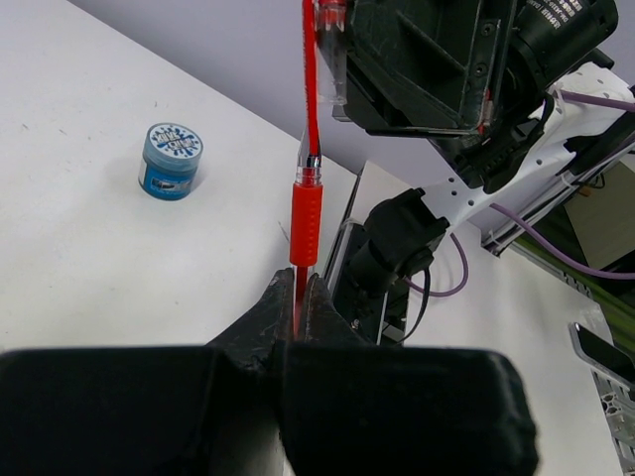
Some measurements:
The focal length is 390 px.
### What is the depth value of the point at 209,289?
43.3cm.

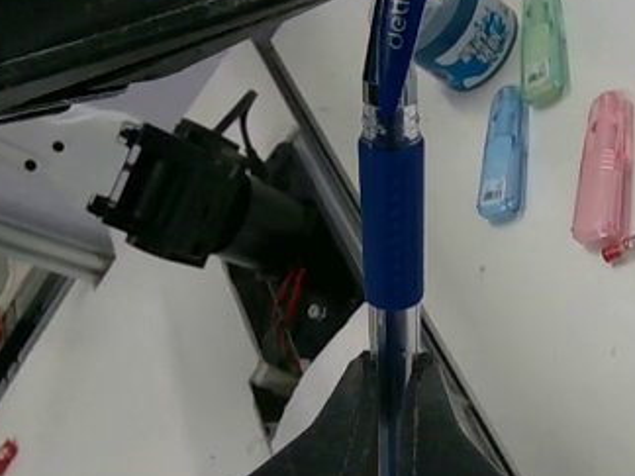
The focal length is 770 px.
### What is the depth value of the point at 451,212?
47.4cm.

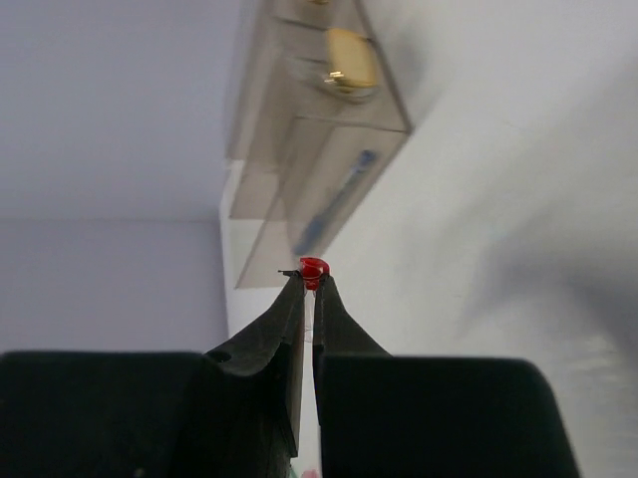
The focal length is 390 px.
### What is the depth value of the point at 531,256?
14.4cm.

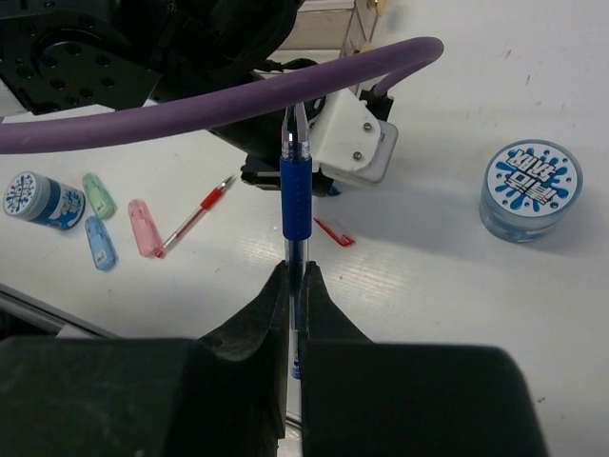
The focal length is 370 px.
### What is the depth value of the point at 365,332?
35.2cm.

